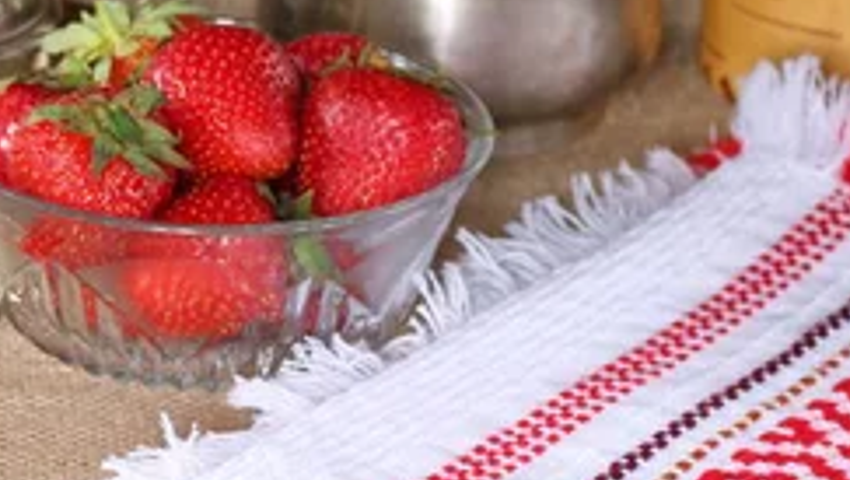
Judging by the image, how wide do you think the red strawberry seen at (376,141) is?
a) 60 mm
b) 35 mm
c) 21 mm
b

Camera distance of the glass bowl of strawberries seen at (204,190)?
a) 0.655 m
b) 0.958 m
b

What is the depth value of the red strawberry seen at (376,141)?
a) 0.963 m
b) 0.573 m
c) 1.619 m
a

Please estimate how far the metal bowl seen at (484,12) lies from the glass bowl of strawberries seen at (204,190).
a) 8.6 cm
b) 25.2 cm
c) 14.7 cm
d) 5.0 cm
c

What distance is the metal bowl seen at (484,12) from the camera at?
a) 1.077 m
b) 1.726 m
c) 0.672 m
a

